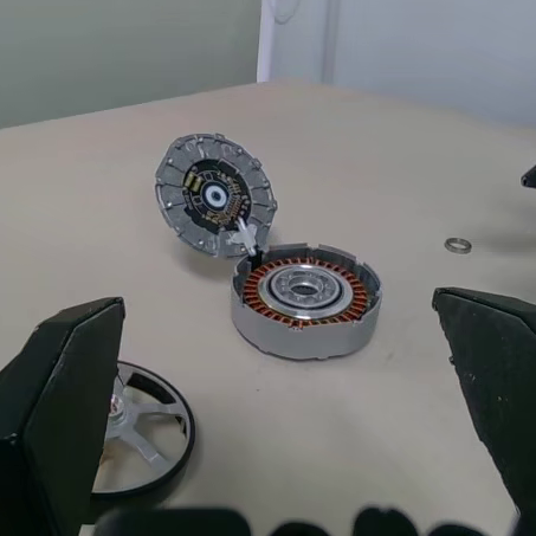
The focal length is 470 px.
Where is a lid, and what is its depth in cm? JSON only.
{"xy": [218, 204], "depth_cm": 29.5}
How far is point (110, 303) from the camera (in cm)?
9.7
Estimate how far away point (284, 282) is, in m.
0.274
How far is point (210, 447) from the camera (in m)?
0.201
